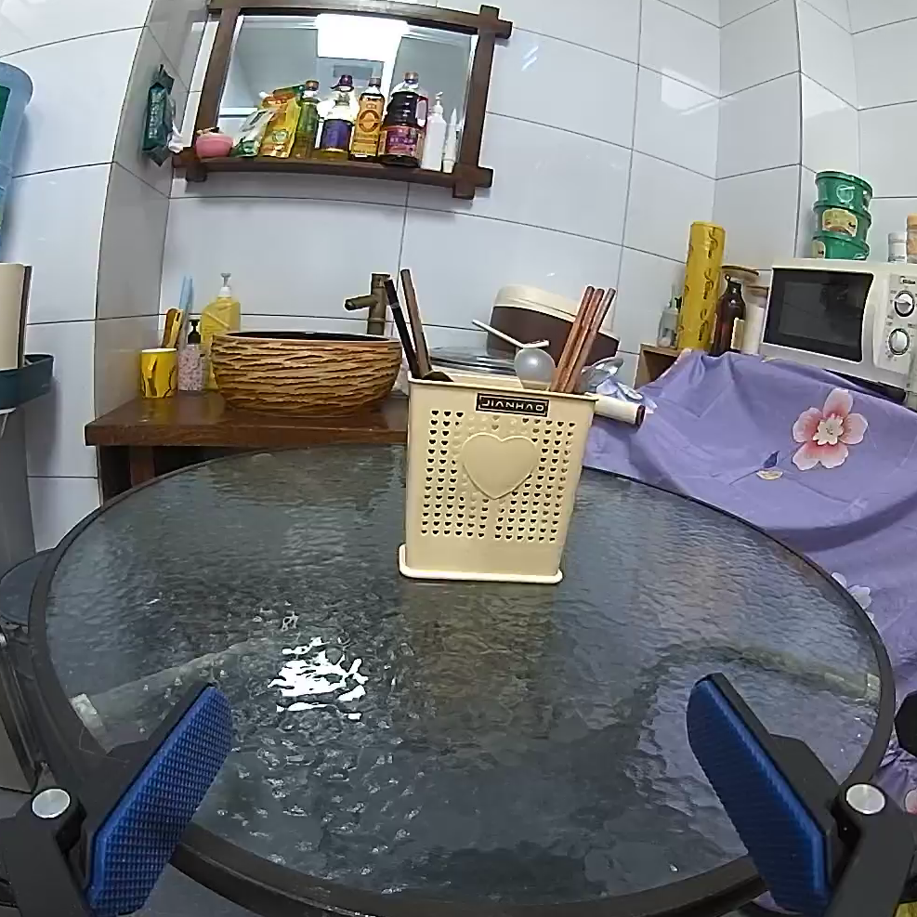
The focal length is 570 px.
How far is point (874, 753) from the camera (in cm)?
26.8
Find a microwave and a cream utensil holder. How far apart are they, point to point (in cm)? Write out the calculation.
Microwave: pixel (851, 319), depth ≈ 88.8 cm
Cream utensil holder: pixel (495, 457), depth ≈ 42.3 cm
Gap across the image ≈ 82.6 cm
Depth gap = 88.8 − 42.3 = 46.5 cm
Total distance = √(gap across the image² + depth gap²) = √(82.6² + 46.5²) = 94.8 cm
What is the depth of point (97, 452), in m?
0.912
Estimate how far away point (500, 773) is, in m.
0.260
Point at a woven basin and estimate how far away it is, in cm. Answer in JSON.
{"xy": [278, 373], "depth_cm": 93.0}
